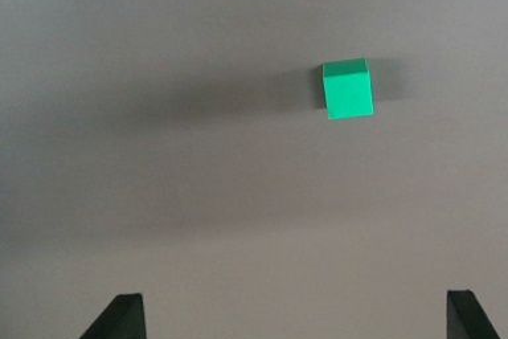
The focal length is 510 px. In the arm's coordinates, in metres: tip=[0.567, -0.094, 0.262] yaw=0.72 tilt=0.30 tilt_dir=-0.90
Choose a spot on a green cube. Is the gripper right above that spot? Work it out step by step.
Green cube: at (347, 80)
Spot straight below the gripper: (319, 56)
Error right in the picture: about 0.022 m
Error up in the picture: about -0.008 m
Picture right, in the arm's axes = (cos(yaw), sin(yaw)) = (cos(0.72), sin(0.72)) = (0.752, 0.659)
Picture up, in the arm's axes = (-sin(yaw), cos(yaw)) = (-0.659, 0.752)
Move = error right * picture right + error up * picture up = 0.022 * (0.752, 0.659) + (-0.008) * (-0.659, 0.752) = (0.022, 0.008) m
New position = tip + move = (0.567, -0.094) + (0.022, 0.008) = (0.589, -0.086) m
Distance to move = sqrt(0.022^2 + 0.008^2) = 0.023 m
Lined up (within 0.02 m)? 0.023 >= 0.02, so no
